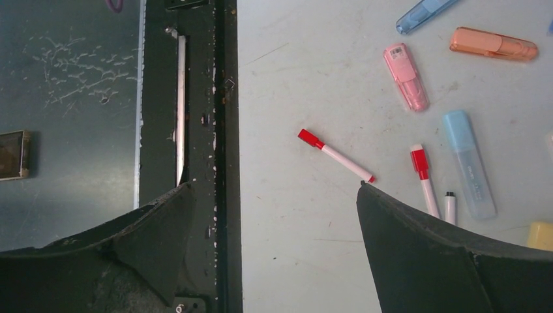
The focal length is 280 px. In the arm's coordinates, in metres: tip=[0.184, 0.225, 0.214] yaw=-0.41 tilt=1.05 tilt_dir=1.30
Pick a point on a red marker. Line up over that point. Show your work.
Red marker: at (336, 155)
Going straight down, the gripper lands at: (315, 193)
Gap right in the image ≈ 0.027 m
Gap up in the image ≈ 0.046 m
Image right, in the arm's axes = (cos(yaw), sin(yaw)) = (cos(-0.41), sin(-0.41)) = (0.917, -0.399)
Image up, in the arm's axes = (-sin(yaw), cos(yaw)) = (0.399, 0.917)
Move = gap right · image right + gap up · image up = 0.027 · (0.917, -0.399) + 0.046 · (0.399, 0.917) = (0.043, 0.031) m
New position = tip + move = (0.184, 0.225) + (0.043, 0.031) = (0.227, 0.256) m
Distance to move = √(0.043² + 0.031²) = 0.053 m
Lined up already (within 0.02 m)? 0.053 ≥ 0.02, so no
